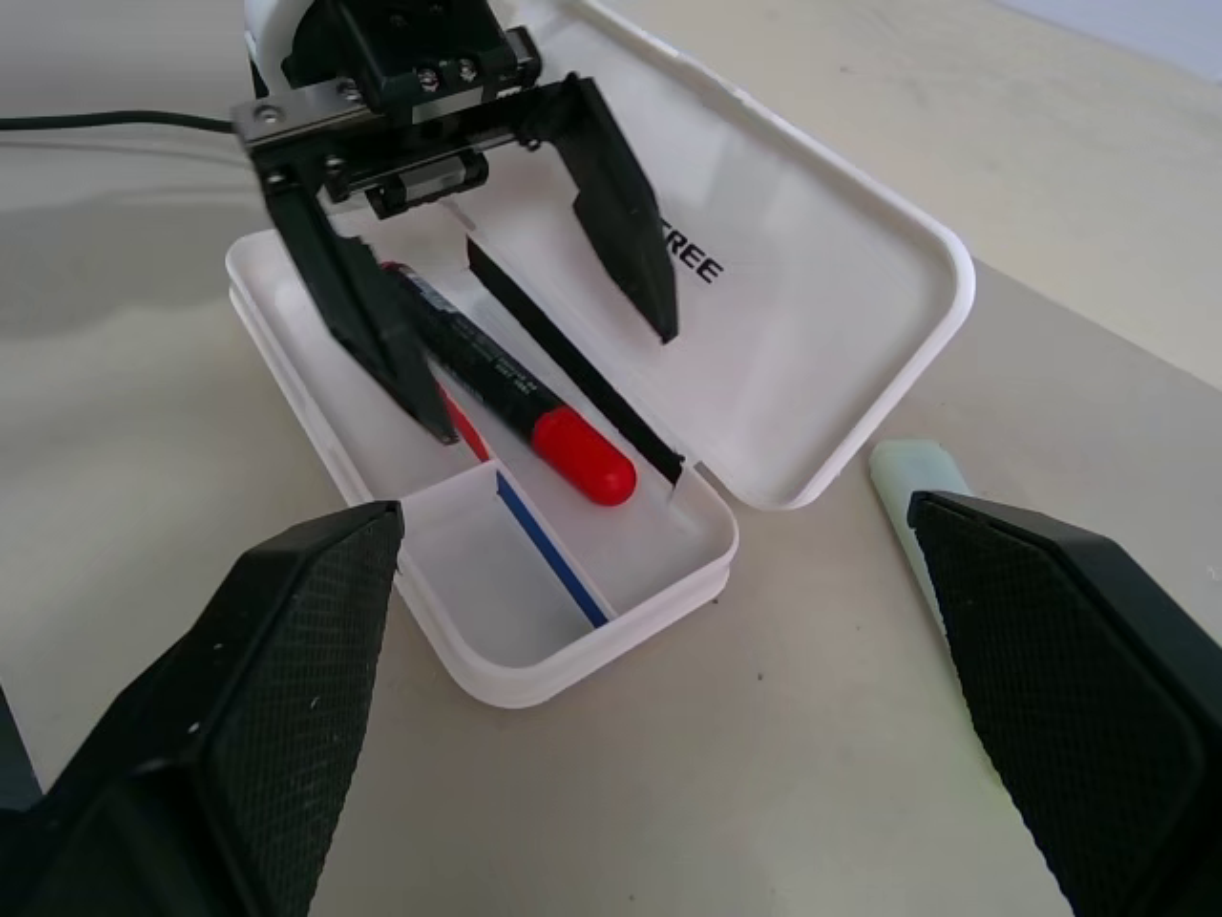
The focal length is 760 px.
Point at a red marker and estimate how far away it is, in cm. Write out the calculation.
Location: (493, 377)
Edge pixels: (485, 406), (520, 366)
Size in pixels = √((520 - 485)² + (406 - 366)²) = 53 px
True size ≈ 1.8 cm
Distance from the camera = focal length · true size / size in pixels = 760 · 1.8 / 53 = 25.8 cm
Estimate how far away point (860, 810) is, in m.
0.173
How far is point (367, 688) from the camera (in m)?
0.088
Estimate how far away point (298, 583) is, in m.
0.071
